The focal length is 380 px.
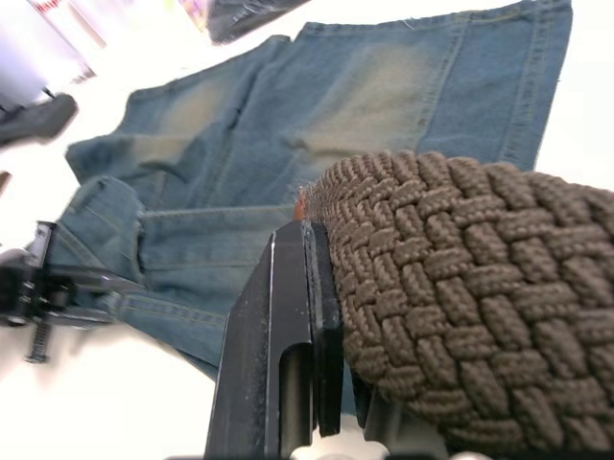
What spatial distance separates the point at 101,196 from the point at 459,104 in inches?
15.04

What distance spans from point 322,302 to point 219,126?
39.7cm

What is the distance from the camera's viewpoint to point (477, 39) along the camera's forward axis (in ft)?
1.071

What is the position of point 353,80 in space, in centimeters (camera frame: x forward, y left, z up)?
(37.7, -4.7, 14.8)

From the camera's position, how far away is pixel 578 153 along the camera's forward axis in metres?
0.231

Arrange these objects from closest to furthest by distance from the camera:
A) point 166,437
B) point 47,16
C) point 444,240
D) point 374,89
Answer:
point 444,240
point 166,437
point 374,89
point 47,16

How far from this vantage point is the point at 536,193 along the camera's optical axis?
5.7cm

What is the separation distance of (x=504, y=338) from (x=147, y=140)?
19.21 inches

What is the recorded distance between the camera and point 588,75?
261mm

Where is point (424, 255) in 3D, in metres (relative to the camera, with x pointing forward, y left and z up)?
(0.058, -0.018, -0.004)

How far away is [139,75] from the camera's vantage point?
2.061 feet

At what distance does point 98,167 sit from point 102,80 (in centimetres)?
39.8

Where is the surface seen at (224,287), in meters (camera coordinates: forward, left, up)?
(0.279, 0.060, -0.045)

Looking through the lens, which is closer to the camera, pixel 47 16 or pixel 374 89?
pixel 374 89

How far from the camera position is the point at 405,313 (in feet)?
0.185

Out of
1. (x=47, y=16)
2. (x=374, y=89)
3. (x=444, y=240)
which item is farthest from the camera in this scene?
(x=47, y=16)

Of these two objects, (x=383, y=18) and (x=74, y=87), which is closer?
(x=383, y=18)

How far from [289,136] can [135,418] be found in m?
0.266

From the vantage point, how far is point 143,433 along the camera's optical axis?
25.3 cm

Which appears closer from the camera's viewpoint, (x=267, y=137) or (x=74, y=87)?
(x=267, y=137)

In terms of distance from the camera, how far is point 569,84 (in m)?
0.264

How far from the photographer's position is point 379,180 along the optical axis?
0.067m
